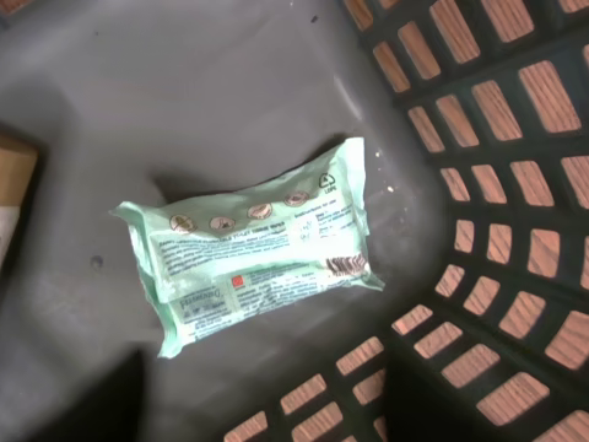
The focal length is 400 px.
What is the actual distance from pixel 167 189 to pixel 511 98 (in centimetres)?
15.8

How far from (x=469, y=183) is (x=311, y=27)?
112 mm

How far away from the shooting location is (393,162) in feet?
0.74

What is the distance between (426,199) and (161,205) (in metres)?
0.14

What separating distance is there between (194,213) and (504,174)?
0.14 metres

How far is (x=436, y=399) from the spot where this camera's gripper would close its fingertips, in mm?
107

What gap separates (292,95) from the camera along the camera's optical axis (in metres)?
0.21

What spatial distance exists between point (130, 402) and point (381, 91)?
0.19m

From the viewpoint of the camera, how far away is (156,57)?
19.8cm

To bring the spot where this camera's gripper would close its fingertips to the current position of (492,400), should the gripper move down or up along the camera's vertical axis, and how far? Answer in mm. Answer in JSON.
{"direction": "down", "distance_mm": 34}

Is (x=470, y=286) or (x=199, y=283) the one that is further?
(x=470, y=286)

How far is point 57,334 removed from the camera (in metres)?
0.21

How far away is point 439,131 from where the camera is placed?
7.66 inches

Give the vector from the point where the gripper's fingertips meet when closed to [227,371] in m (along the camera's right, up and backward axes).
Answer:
(-0.029, -0.052, -0.131)

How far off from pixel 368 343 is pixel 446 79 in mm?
134

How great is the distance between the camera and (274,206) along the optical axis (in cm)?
19.1

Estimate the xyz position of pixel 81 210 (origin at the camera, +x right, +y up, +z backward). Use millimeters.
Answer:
(-113, 6, -201)

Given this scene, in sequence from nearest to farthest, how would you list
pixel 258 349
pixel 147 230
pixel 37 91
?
pixel 147 230, pixel 37 91, pixel 258 349

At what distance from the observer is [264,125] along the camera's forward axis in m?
0.21

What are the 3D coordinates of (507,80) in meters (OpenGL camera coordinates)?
(0.074, 0.049, -0.146)

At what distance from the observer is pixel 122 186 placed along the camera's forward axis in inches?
7.99

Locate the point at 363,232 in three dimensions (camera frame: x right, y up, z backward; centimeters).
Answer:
(3.8, -0.6, -22.4)

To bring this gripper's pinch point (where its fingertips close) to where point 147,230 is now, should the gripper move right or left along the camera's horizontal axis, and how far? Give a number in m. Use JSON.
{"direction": "left", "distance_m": 0.054}

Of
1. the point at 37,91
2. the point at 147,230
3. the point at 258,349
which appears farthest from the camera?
the point at 258,349

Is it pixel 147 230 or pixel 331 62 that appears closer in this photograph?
pixel 147 230

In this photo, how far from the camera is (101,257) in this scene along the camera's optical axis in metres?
0.21

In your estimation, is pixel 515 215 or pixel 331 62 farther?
pixel 331 62
